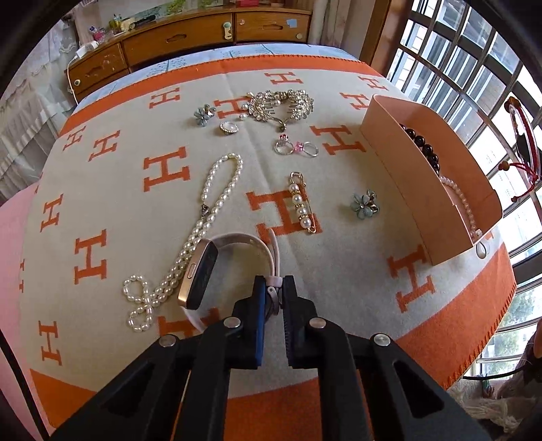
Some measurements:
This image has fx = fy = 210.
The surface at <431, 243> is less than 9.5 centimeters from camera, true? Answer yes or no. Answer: No
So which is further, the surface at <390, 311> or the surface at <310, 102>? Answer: The surface at <310, 102>
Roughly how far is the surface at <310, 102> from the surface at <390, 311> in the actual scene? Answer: ~21.9 centimeters
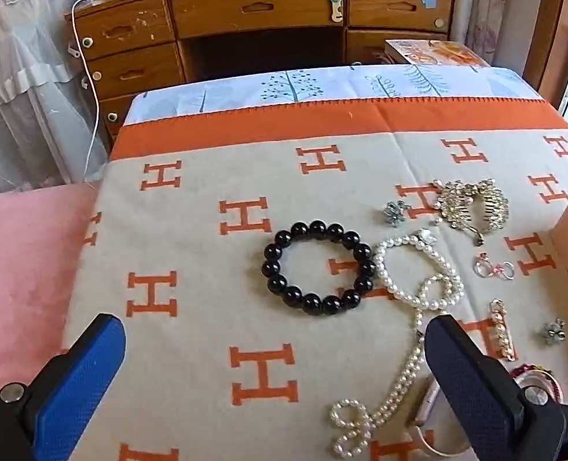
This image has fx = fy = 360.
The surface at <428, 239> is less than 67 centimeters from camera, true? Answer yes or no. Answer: Yes
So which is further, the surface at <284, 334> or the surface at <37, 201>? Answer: The surface at <37, 201>
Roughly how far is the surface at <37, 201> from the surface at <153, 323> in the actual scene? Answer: ~48.9 centimeters
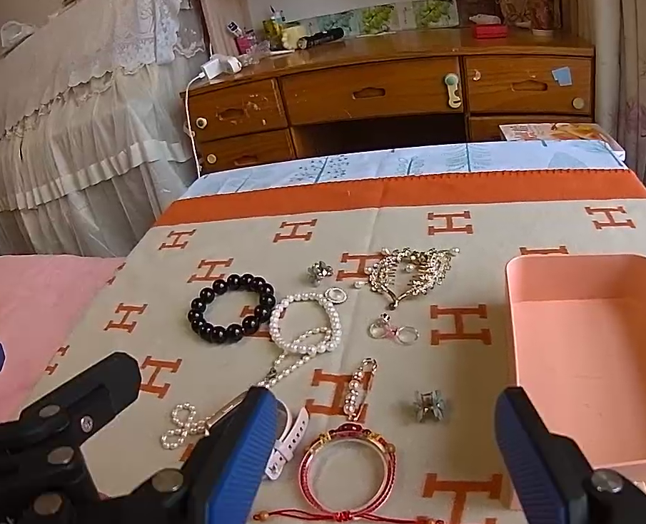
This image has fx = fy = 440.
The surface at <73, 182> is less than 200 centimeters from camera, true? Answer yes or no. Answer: Yes
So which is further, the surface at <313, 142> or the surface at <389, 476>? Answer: The surface at <313, 142>
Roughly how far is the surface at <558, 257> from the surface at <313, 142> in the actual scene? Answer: ~105.7 centimeters
